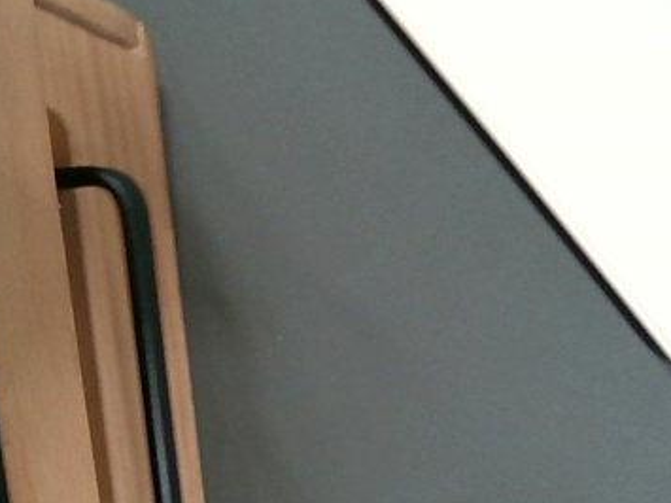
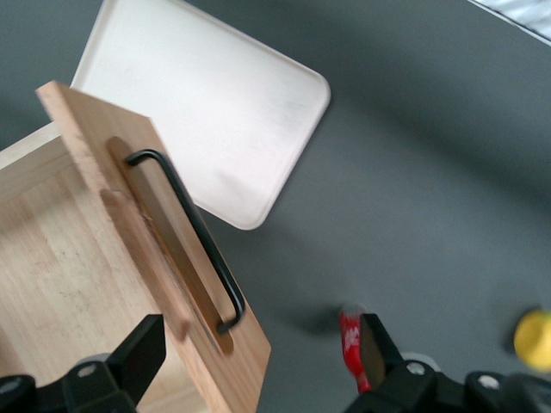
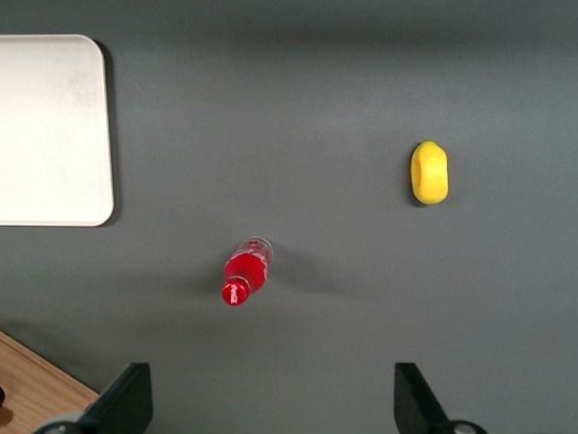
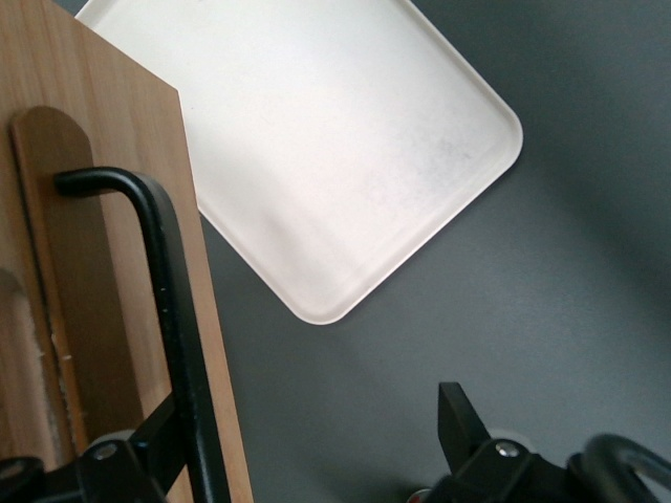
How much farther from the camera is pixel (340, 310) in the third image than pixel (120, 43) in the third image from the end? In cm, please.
10.3 centimeters.
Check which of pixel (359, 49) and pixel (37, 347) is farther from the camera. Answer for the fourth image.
Pixel (359, 49).
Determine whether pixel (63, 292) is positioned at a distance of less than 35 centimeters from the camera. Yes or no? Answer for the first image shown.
Yes.
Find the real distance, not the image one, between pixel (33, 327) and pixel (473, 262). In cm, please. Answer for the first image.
22.6 centimeters.
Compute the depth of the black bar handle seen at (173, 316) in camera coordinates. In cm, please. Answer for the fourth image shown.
11.8 centimeters.
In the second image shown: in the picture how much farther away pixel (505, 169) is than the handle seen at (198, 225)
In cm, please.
25.1 centimeters.
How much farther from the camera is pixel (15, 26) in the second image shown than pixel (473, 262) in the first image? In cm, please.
17.2 centimeters.
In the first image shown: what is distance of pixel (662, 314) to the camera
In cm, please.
35.9 centimeters.
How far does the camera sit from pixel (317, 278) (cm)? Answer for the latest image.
39.4 centimeters.
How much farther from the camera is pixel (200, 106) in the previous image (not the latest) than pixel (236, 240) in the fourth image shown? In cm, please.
19.9 centimeters.
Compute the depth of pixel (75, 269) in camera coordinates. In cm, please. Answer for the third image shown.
63.9 centimeters.
